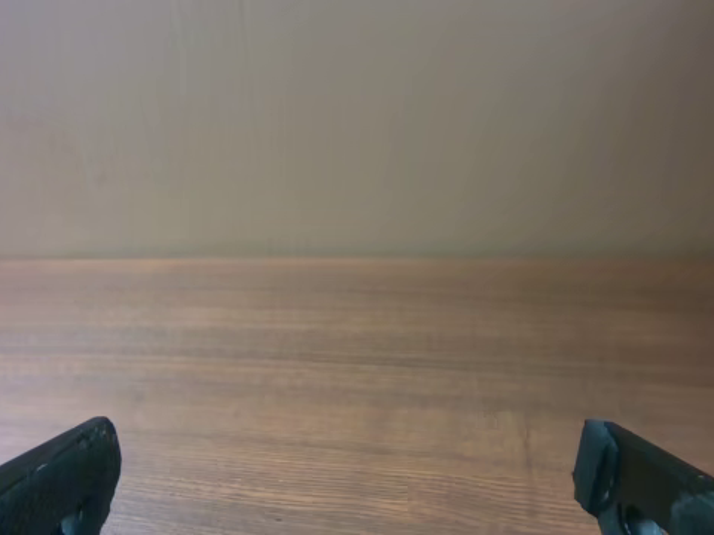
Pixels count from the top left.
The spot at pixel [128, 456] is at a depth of 35 cm.
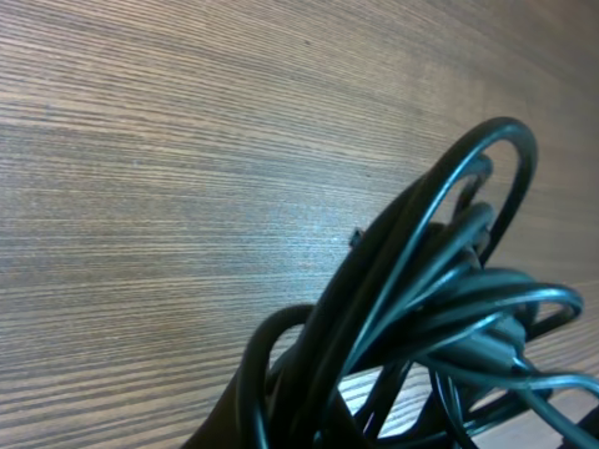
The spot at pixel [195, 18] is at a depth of 24 cm.
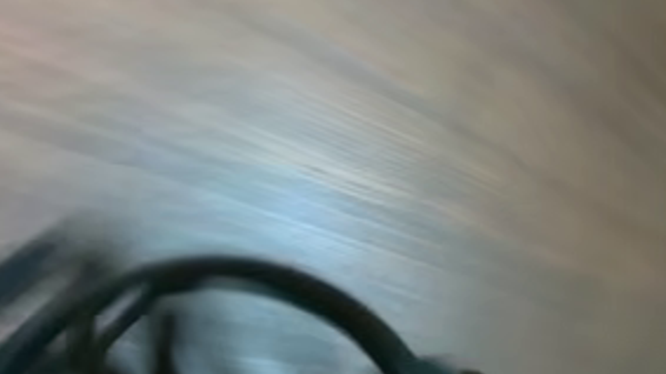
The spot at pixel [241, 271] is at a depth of 34 cm.
